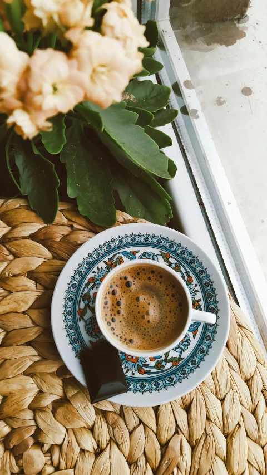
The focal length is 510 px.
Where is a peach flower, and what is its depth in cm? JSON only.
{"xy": [102, 67], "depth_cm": 24.6}
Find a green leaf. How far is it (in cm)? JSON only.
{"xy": [88, 177], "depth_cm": 34.6}
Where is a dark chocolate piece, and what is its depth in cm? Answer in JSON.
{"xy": [103, 371], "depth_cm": 31.8}
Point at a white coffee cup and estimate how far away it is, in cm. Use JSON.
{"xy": [186, 317], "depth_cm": 33.5}
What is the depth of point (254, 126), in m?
0.422
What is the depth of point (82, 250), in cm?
35.2
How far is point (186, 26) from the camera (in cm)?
45.4
